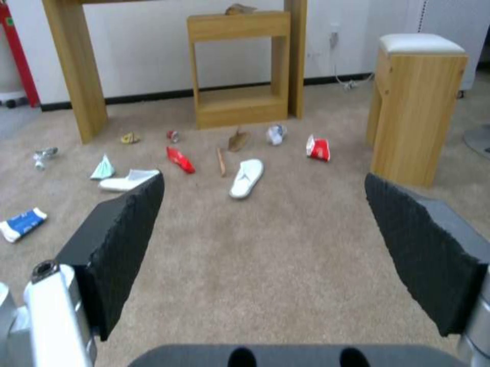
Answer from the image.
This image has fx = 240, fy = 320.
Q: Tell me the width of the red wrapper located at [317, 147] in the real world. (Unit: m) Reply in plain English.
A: A gripper closing on the red wrapper located at [317, 147] needs an opening of about 0.111 m.
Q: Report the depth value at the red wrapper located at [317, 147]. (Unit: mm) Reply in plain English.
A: The red wrapper located at [317, 147] is at a depth of 1194 mm.
